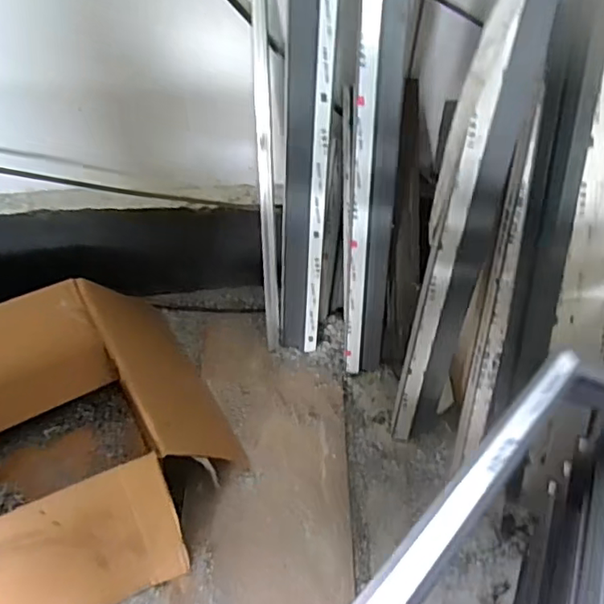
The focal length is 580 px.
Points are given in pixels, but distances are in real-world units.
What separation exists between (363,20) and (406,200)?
510 mm

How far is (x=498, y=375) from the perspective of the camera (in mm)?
1221

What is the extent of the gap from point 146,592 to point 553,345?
956 millimetres

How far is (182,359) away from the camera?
5.222 feet

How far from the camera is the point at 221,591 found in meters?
1.217

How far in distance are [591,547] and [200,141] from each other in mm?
1424

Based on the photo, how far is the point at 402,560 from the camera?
1.837 feet

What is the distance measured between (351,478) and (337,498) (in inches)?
2.23

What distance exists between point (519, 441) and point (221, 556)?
0.811 meters

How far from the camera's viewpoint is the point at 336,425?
58.72 inches

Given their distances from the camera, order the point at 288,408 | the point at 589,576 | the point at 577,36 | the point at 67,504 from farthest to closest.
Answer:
1. the point at 288,408
2. the point at 67,504
3. the point at 577,36
4. the point at 589,576

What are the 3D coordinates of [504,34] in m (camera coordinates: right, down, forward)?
(0.328, -0.433, 0.893)

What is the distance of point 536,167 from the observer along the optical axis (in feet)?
3.411

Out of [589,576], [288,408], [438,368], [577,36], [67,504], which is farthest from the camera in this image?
[288,408]

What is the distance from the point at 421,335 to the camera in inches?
50.21

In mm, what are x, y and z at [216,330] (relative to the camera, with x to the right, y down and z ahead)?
(-243, 82, 1698)

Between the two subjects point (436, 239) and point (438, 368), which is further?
point (438, 368)

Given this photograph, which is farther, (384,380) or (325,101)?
(384,380)

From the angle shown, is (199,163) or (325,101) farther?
(199,163)

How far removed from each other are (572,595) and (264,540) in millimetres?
703

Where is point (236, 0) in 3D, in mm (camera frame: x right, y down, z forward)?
(-141, -658, 1246)

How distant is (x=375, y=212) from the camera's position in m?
1.339

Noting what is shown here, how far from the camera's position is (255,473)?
1408 millimetres
